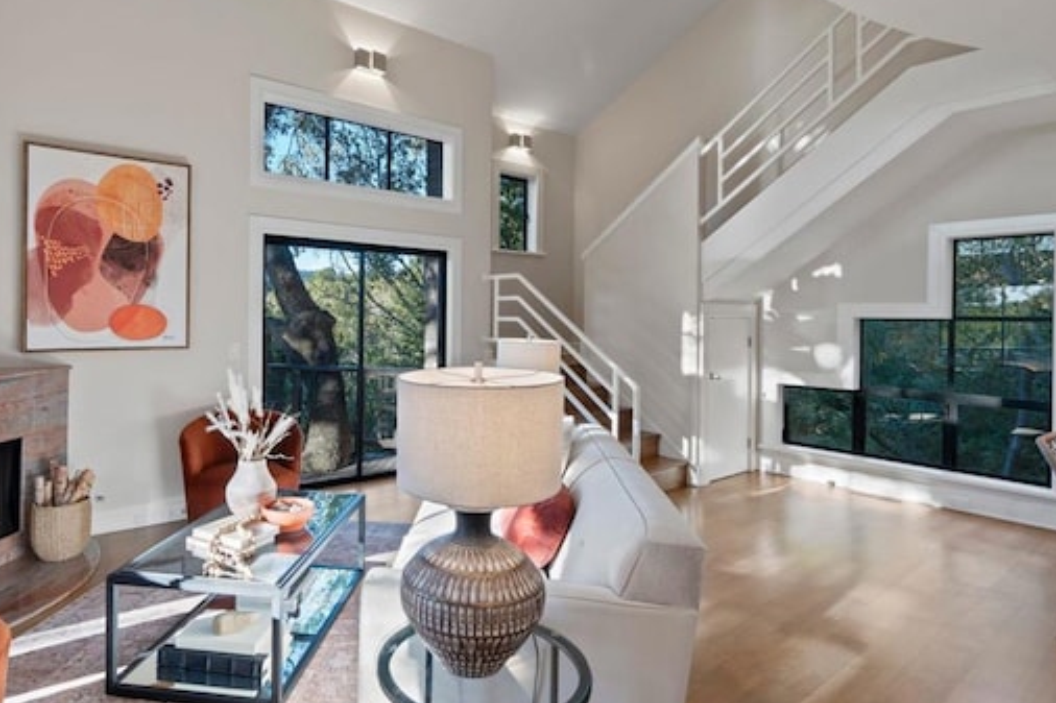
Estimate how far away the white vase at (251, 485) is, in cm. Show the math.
Endpoints: (250, 459), (250, 520)
Physical span ≈ 26.8 cm
Span in the image = 520 − 459 = 61 px
Focal length ≈ 650 px
Distance = focal length × physical span / span in the image = 650 × 26.8 / 61 = 285.6 cm
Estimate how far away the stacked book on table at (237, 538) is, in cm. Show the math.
Endpoints: (185, 539), (277, 534)
Physical span ≈ 37.1 cm
Span in the image = √((277 − 185)² + (539 − 534)²) = 92 px
Distance = focal length × physical span / span in the image = 650 × 37.1 / 92 = 262.1 cm
